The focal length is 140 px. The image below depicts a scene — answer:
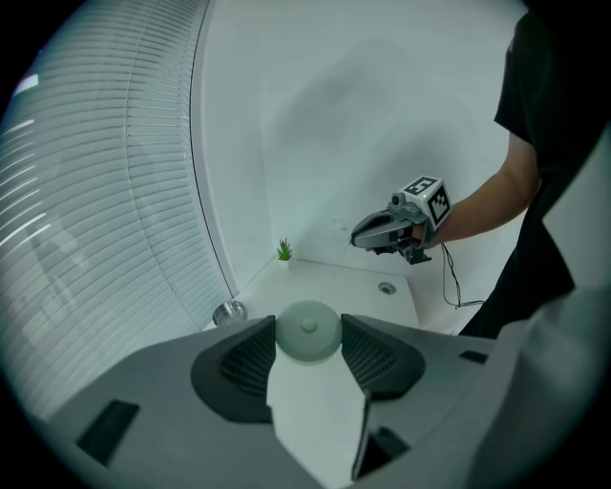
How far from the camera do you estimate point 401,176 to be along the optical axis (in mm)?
410

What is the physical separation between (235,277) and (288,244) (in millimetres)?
291

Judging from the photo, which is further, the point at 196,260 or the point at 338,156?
the point at 338,156

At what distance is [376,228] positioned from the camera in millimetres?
244

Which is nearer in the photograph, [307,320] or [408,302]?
[307,320]

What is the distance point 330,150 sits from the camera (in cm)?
45.3

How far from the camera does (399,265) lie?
0.528m

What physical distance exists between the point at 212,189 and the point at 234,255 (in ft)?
0.746

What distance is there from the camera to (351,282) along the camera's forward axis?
53.3cm

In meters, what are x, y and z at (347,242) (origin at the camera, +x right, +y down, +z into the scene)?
(0.176, -0.005, 0.579)

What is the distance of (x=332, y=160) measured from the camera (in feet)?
1.536

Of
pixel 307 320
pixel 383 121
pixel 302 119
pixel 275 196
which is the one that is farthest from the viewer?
pixel 275 196

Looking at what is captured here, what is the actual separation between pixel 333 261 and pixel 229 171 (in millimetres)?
537

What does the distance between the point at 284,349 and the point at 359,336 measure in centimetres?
5.2

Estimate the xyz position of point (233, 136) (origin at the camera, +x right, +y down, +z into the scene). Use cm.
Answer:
(-23.1, -35.0, 37.7)

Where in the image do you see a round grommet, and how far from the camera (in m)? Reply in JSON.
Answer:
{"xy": [386, 287], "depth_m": 0.484}

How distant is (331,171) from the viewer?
1.595ft

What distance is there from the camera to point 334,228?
575 mm
